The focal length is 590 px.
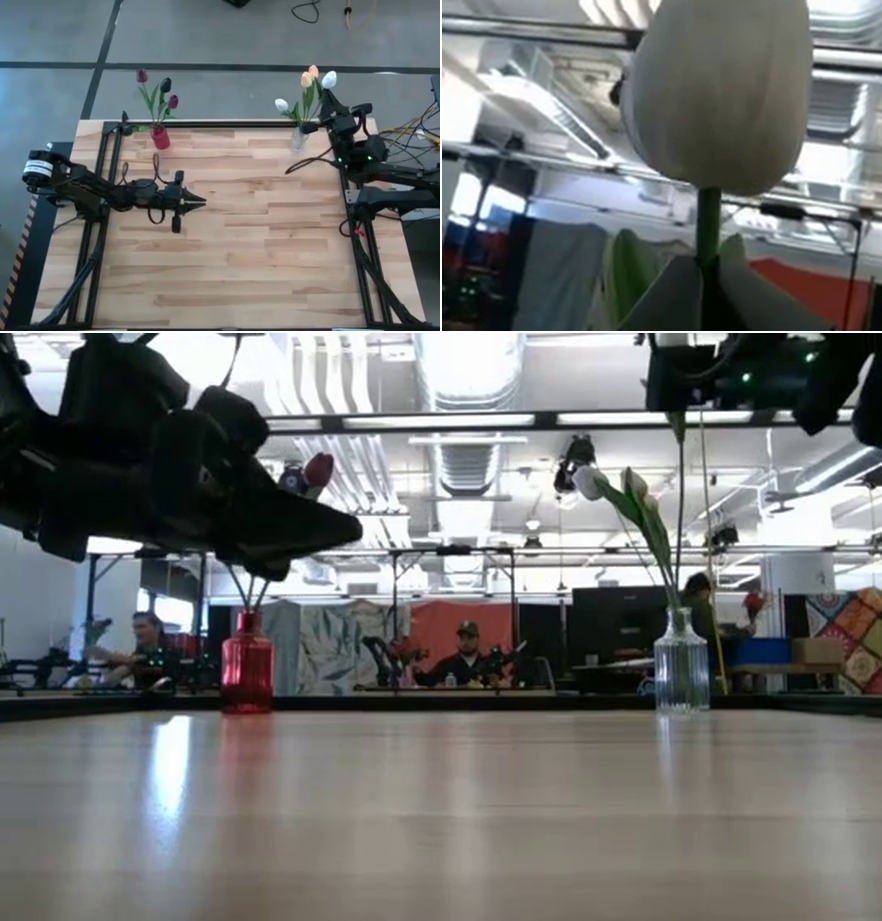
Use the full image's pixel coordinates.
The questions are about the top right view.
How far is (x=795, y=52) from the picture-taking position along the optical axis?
102 millimetres

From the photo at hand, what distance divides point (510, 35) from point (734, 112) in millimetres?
3379

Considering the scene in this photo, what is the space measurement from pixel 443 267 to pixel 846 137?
9.773ft

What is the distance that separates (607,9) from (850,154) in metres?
2.582

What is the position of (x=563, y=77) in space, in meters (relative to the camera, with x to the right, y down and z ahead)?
(-0.874, -0.774, 5.291)

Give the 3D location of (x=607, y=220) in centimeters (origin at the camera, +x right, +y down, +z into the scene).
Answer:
(-50.4, 50.6, 546.0)

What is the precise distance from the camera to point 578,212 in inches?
218.24

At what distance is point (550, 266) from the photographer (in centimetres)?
543.3

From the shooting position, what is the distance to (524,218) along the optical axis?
5651mm

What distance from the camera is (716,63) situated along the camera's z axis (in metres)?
0.099

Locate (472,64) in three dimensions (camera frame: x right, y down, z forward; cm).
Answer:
(-167.0, -88.1, 523.7)

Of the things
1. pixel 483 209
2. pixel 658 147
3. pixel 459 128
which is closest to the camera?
pixel 658 147

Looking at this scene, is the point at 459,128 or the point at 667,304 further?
the point at 459,128

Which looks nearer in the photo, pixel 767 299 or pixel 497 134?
pixel 767 299

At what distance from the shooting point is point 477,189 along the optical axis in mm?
5066

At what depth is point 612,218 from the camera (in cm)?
544.8

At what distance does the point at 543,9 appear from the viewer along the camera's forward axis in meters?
4.082

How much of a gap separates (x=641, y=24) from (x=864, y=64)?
129.0 cm

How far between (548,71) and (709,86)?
511.9cm

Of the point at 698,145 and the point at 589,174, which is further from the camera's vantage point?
the point at 589,174

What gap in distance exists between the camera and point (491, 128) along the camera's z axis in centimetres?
579.3

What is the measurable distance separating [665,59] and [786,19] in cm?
2.2

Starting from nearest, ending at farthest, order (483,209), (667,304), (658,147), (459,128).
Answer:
(667,304) < (658,147) < (483,209) < (459,128)
